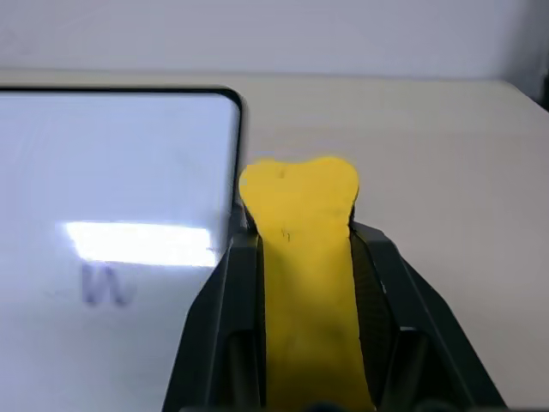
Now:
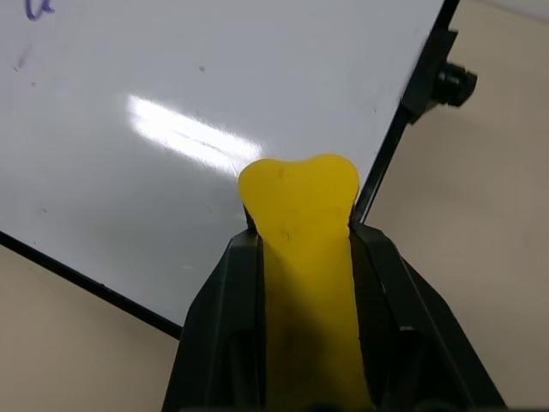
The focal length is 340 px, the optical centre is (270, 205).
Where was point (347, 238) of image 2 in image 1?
on the gripper
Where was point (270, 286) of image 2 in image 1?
moved
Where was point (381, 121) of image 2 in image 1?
hidden
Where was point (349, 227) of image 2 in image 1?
on the gripper
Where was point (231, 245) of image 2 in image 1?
on the gripper
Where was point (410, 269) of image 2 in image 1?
on the gripper
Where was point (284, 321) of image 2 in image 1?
moved
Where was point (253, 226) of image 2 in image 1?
on the gripper
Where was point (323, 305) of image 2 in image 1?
moved
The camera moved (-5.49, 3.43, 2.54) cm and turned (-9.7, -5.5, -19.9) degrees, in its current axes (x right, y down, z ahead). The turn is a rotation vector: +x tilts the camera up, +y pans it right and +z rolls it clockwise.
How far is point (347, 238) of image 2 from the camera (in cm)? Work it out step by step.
Match in image 1: it moves with the camera, so can't triangulate
Estimated depth: about 9.2 cm
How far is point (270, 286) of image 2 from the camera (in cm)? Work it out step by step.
Match in image 1: it moved, so can't triangulate
Estimated depth: about 8.8 cm
